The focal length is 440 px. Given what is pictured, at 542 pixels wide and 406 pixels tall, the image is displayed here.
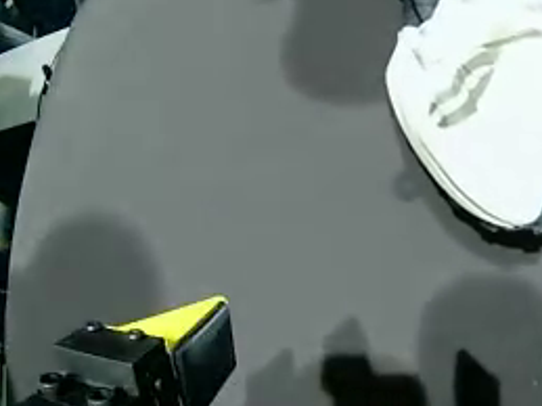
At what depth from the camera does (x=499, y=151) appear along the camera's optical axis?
0.599 feet

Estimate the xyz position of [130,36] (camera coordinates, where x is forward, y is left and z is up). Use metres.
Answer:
(0.366, 0.132, 0.141)

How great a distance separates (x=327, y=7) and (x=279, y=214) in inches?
6.59

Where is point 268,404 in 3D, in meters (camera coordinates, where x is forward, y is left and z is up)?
(0.224, 0.006, -0.109)

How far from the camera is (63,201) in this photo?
1.039 ft

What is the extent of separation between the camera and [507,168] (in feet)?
0.588

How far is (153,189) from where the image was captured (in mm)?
295

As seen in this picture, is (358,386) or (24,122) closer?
(358,386)

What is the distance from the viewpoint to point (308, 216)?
25.6 cm

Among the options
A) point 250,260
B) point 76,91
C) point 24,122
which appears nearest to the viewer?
point 250,260

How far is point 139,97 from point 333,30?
15.9 centimetres

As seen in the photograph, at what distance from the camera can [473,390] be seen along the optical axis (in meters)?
0.195

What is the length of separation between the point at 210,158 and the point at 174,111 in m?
0.053

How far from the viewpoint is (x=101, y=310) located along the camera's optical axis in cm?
27.4

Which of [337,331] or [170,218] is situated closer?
[337,331]

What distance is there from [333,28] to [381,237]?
0.162 metres

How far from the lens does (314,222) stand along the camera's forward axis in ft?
0.831

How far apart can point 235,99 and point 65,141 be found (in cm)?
15.4

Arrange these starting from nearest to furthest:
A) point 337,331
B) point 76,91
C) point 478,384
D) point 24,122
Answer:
point 478,384 → point 337,331 → point 76,91 → point 24,122

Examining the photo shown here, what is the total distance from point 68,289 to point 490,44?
0.997ft

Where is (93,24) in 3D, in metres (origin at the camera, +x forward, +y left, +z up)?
(0.393, 0.187, 0.167)

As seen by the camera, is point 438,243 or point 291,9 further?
point 291,9

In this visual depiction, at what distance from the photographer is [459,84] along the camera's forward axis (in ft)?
0.648
